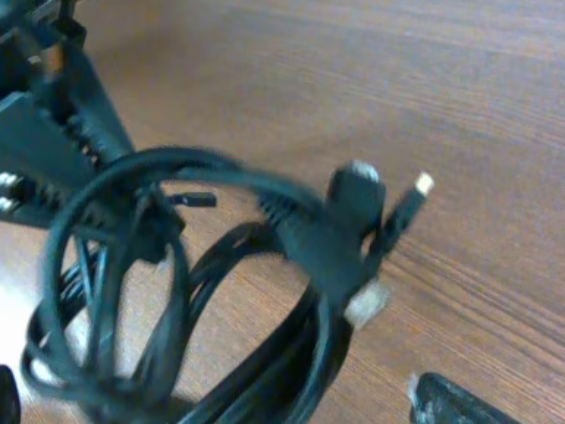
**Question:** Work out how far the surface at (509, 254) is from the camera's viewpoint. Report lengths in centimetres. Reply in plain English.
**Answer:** Relative to the camera, the surface at (509, 254) sits at a depth of 36.8 cm.

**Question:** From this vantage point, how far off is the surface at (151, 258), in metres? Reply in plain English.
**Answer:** The camera is separated from the surface at (151, 258) by 0.178 m.

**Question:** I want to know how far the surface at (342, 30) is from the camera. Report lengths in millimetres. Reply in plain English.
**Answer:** The surface at (342, 30) is at a depth of 600 mm.

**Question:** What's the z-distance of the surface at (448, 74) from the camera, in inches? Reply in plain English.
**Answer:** The camera sees the surface at (448, 74) at a depth of 19.8 in.

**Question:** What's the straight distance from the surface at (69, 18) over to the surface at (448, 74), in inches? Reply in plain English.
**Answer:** From the surface at (69, 18) to the surface at (448, 74) it is 16.3 in.

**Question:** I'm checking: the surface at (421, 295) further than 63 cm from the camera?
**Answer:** No

